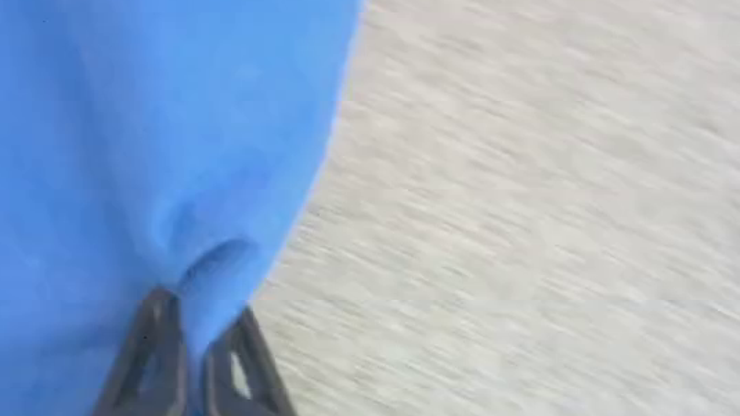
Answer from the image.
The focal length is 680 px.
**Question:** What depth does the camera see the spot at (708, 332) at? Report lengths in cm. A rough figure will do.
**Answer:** 16cm

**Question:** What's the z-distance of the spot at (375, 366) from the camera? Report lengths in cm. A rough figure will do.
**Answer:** 14cm

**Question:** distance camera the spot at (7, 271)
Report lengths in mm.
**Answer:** 105mm

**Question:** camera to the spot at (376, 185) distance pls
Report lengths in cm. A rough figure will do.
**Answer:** 14cm

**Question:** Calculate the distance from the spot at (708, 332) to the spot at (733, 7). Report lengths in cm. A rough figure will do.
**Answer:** 7cm

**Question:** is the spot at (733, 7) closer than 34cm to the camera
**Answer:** Yep

